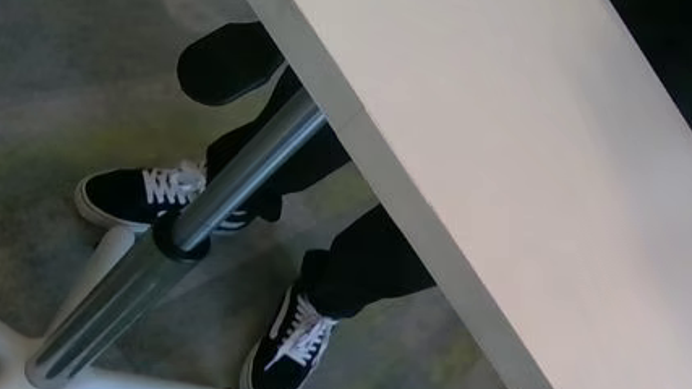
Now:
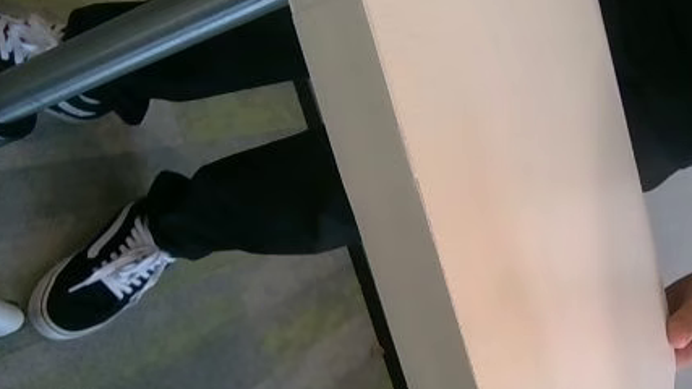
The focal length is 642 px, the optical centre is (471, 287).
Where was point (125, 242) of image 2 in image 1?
[295, 318]
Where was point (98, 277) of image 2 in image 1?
[283, 353]
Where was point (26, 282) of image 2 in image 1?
[233, 371]
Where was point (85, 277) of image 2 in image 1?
[273, 355]
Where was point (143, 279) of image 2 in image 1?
[317, 344]
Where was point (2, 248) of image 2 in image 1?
[209, 349]
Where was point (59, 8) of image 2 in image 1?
[198, 149]
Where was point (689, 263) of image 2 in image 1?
out of view
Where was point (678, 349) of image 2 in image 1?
out of view
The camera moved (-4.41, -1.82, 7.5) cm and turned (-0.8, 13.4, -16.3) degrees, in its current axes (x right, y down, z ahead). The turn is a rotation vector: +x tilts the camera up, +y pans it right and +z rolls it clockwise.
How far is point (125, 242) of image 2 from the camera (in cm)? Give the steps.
Match in image 1: (295, 318)
Lens distortion: small
Without the rotation = (295, 318) rotated by (0.8, -13.4, 16.3) degrees = (121, 233)
Disparity in y = 233 - 242 = -9 px, too small to triangulate
Depth by eye ≈ 89.3 cm
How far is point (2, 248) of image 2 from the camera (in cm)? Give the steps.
Match in image 1: (209, 349)
Lens distortion: too large to triangulate
Depth by eye ≈ 81.7 cm
